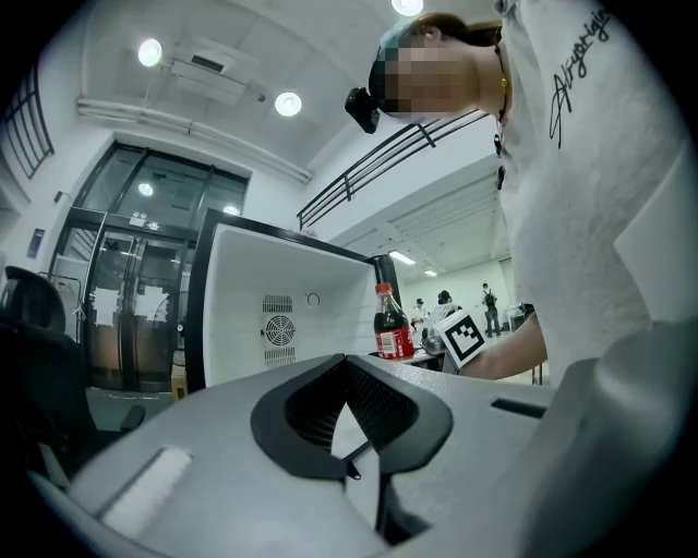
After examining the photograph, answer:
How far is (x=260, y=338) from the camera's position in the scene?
38.7cm

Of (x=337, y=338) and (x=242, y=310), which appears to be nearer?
(x=242, y=310)

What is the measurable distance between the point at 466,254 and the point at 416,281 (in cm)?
210.4

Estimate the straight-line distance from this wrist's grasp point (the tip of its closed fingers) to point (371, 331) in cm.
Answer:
34.1

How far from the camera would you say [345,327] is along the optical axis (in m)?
0.497

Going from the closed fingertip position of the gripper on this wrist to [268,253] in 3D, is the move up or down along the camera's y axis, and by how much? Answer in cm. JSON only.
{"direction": "up", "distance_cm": 9.8}

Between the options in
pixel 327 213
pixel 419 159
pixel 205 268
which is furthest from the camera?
pixel 327 213

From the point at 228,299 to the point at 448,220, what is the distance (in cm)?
336.3

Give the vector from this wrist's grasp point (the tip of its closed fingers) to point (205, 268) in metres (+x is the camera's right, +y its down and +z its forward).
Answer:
(-0.195, -0.064, 0.069)

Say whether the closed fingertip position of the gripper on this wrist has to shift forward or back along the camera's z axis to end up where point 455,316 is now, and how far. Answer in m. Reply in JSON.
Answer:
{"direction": "forward", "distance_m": 0.113}

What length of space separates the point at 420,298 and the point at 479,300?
201.5 cm

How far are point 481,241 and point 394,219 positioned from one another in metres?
2.800

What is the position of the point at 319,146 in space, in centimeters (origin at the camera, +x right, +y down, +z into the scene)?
(-67.8, -314.9, 334.7)

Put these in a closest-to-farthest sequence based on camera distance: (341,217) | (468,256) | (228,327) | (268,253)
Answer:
1. (268,253)
2. (228,327)
3. (341,217)
4. (468,256)

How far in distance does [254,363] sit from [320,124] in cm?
442.6

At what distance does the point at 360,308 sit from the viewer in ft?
1.533

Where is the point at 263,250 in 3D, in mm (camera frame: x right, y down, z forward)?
(-154, -49, 282)

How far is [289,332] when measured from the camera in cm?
44.1

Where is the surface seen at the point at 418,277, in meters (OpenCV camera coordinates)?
(2.588, 0.018, 5.738)

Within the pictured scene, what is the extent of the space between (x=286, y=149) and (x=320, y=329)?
4483 millimetres

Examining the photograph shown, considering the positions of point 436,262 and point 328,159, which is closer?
point 328,159

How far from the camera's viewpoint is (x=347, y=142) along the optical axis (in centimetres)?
316.1

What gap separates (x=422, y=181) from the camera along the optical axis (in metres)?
1.754

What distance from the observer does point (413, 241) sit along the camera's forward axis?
11.112 feet

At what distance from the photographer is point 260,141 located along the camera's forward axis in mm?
2879

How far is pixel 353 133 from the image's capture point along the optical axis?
298.9 centimetres

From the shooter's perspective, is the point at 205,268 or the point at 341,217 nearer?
the point at 205,268
